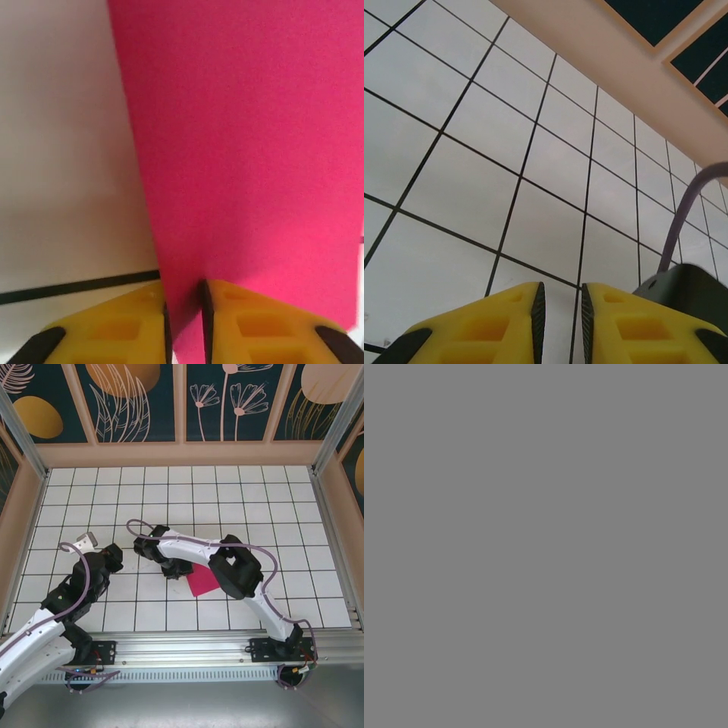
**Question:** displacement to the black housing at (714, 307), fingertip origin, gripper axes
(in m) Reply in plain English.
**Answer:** It needs 0.065 meters to the right, 0.032 meters down and 0.024 meters forward.

